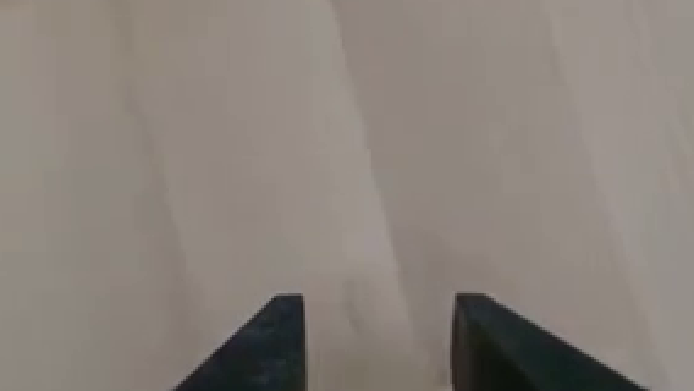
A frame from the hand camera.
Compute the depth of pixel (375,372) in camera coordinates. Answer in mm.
Pixel (375,372) sits 176 millimeters from the camera.
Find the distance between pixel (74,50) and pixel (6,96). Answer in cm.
From pixel (74,50) to pixel (6,96) it is 2.0 centimeters.
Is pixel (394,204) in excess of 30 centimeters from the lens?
no
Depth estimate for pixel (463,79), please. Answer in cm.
Seen from the camera, pixel (463,79) lies at a depth of 18.7 centimeters.
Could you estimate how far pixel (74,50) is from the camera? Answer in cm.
From the lens, pixel (74,50) is about 18.7 centimeters away.
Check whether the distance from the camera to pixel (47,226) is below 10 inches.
yes
